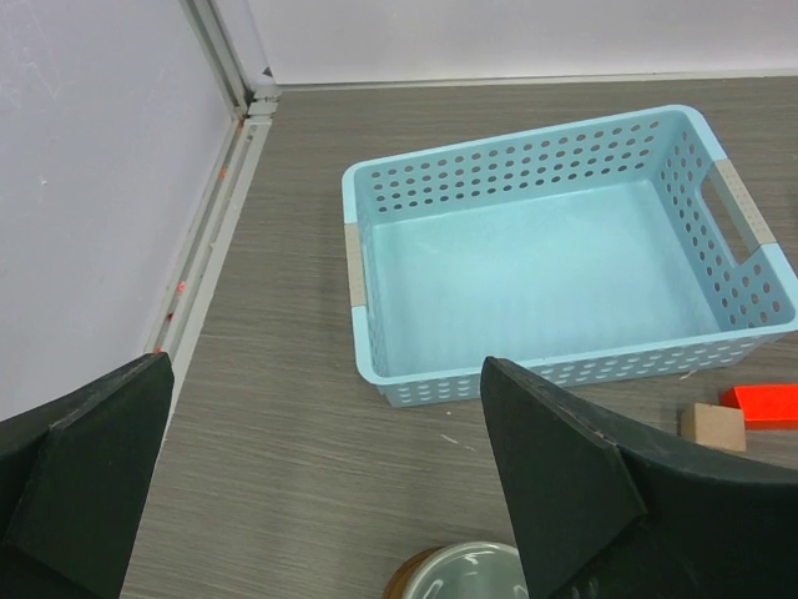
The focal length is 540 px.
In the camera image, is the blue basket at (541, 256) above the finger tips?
yes

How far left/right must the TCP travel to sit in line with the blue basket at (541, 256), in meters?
0.192 meters to the right

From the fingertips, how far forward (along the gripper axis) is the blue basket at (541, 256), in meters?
0.261 meters

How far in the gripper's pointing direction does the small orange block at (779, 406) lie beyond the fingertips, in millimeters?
98 millimeters

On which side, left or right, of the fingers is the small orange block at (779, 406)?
right

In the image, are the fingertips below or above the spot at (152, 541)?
above

